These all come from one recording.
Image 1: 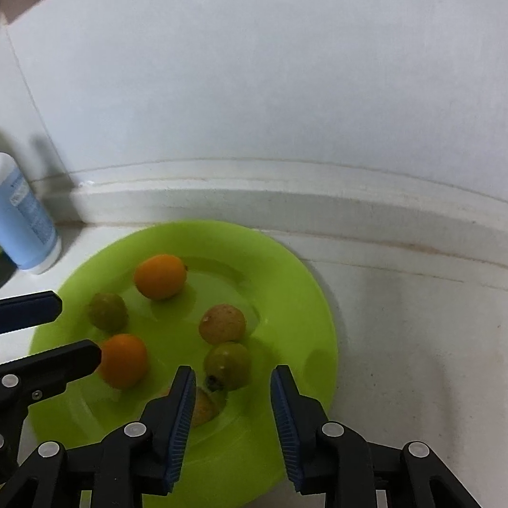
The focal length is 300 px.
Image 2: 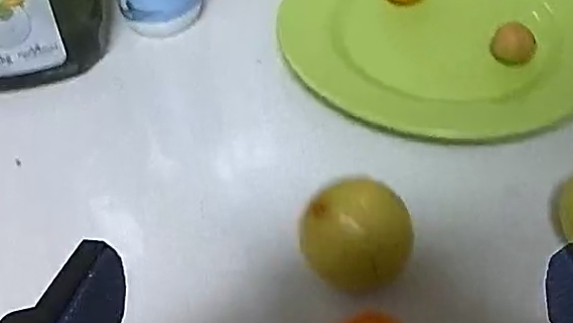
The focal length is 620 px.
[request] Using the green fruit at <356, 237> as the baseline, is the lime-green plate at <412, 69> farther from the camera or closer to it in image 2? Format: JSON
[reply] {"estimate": "farther"}
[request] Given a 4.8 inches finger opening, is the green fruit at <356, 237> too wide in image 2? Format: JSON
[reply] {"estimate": false}
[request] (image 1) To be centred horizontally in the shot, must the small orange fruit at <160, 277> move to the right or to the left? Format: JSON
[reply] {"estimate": "right"}
